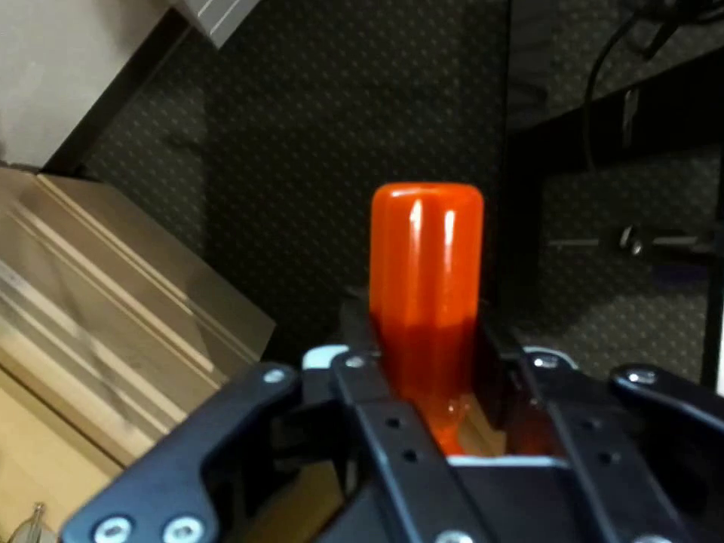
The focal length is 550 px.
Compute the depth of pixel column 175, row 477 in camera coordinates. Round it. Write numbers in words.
nine centimetres
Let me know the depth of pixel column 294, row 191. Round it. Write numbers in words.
one hundred three centimetres
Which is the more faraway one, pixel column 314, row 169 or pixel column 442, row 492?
pixel column 314, row 169
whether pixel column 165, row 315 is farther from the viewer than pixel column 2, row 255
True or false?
true
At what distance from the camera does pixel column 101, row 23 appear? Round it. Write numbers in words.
eighty centimetres
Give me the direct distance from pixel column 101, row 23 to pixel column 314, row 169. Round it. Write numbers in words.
forty-two centimetres
